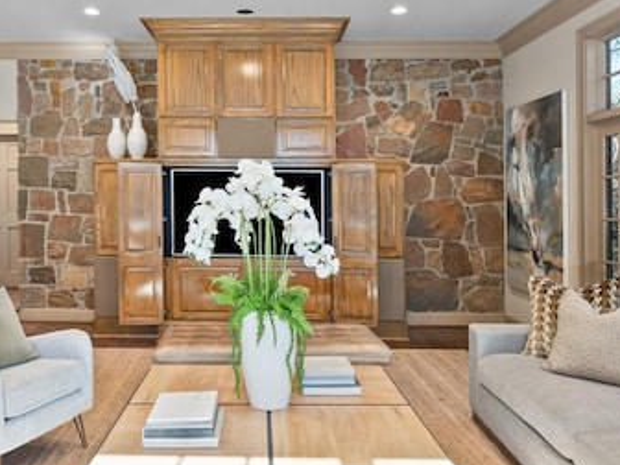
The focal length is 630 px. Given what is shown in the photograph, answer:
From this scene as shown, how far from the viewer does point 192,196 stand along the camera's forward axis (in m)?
5.38

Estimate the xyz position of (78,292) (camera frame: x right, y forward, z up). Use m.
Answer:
(-2.28, 6.03, -0.59)

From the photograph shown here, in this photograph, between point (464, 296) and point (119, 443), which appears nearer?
point (119, 443)

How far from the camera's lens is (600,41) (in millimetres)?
4706

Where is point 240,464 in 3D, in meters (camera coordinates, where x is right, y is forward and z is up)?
(-0.22, 1.99, -0.70)

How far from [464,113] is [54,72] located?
13.1 feet

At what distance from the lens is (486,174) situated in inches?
248

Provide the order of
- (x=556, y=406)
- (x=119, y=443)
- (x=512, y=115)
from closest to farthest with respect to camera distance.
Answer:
(x=119, y=443), (x=556, y=406), (x=512, y=115)

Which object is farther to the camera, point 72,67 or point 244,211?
point 72,67

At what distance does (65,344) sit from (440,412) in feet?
6.92

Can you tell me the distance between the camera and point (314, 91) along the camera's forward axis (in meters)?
5.38

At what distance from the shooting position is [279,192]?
2.39m

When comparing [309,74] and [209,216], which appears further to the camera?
[309,74]

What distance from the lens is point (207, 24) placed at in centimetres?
506

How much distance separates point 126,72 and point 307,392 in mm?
3910

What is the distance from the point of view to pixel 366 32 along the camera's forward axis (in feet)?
18.6

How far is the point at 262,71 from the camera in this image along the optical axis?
5.31 metres

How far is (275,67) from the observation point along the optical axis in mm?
5306

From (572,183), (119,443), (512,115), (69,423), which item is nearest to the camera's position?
(119,443)

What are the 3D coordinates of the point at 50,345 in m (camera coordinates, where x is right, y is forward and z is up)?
(-1.29, 3.06, -0.56)

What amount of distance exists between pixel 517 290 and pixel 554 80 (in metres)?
1.94

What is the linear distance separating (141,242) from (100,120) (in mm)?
1467

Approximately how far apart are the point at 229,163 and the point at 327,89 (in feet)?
3.47
